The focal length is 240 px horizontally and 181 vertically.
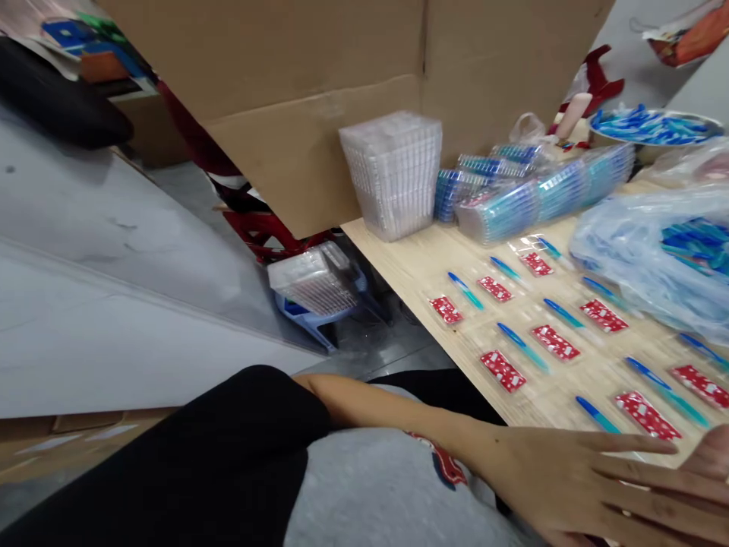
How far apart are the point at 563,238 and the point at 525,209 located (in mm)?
160

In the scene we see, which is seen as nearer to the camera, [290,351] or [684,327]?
[684,327]

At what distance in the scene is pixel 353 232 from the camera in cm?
64.1

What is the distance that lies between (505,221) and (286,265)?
1.790 feet

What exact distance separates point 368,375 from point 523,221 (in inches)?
38.35

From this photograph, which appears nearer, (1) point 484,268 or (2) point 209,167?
(1) point 484,268

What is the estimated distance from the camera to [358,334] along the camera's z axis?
3.870 ft

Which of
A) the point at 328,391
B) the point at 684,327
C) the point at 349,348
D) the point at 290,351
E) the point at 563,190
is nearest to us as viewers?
the point at 328,391

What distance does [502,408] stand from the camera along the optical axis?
0.330 meters

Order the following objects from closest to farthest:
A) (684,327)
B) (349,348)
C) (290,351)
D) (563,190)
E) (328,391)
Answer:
(328,391), (684,327), (563,190), (290,351), (349,348)

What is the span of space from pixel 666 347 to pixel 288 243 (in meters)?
1.447

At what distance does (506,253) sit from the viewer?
50.3cm

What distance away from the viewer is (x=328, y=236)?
1631 millimetres

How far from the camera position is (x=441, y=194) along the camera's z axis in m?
0.543

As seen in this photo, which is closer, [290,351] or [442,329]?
[442,329]

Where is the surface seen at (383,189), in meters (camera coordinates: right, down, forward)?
(0.037, -0.206, 0.445)

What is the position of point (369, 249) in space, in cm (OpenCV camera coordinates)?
(1.4, -7.9, 59.3)

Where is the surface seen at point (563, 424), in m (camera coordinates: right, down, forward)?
(0.284, 0.287, 0.304)

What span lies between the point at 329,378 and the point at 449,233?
0.480 meters

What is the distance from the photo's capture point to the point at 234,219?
1.282m

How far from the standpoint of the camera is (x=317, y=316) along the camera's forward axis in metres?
0.841

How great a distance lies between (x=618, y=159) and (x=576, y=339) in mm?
544

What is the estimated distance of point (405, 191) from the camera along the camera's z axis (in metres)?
0.467
